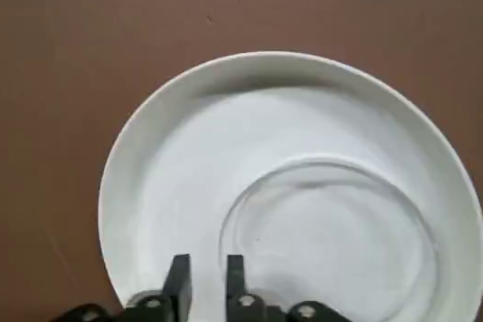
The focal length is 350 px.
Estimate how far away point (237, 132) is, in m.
0.183
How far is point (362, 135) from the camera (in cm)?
16.5
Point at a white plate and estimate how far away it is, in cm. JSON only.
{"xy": [241, 116], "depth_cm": 18.1}
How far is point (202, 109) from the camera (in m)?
0.186
